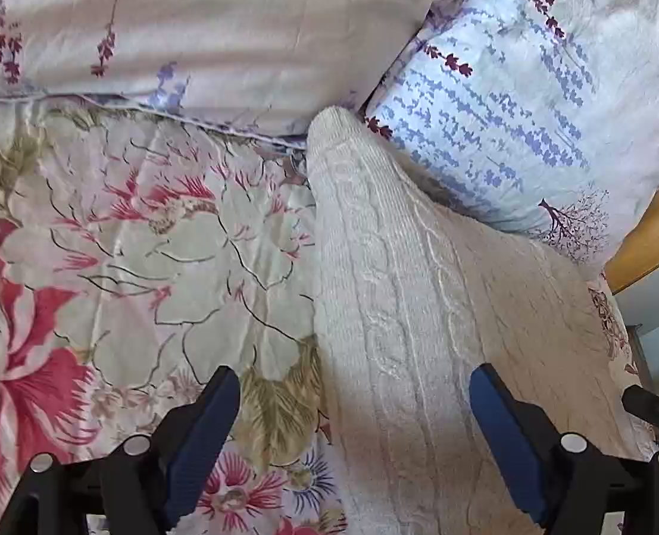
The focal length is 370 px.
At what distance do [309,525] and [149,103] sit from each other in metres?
0.22

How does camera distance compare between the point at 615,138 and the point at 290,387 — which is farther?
the point at 615,138

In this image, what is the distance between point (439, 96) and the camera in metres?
0.21

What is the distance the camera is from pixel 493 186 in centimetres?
24.4

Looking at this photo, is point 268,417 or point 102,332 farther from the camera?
point 268,417

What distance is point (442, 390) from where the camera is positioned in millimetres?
127

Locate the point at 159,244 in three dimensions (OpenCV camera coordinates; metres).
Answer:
(-0.074, -0.010, 0.146)

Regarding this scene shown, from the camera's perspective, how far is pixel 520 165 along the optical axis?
0.24 metres

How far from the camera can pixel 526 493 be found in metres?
0.06

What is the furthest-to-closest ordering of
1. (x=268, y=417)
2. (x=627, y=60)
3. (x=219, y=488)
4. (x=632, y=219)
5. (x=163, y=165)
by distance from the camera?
1. (x=632, y=219)
2. (x=627, y=60)
3. (x=163, y=165)
4. (x=268, y=417)
5. (x=219, y=488)

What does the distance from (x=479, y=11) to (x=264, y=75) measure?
0.480ft

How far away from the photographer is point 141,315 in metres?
0.13

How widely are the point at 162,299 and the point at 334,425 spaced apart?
0.287 ft

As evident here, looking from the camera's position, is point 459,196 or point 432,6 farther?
point 459,196

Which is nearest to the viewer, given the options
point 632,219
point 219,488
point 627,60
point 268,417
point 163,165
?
point 219,488

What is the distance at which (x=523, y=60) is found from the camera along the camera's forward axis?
191mm

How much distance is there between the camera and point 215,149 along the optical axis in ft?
0.65

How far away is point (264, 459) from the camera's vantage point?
125 millimetres

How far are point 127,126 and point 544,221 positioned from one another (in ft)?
1.05

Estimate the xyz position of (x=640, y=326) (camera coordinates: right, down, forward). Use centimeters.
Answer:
(359.9, 66.2, 307.1)

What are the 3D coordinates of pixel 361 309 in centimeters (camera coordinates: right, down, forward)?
(1.3, 1.8, 15.1)

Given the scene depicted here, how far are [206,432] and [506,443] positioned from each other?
78 mm

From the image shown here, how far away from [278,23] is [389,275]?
0.434 ft
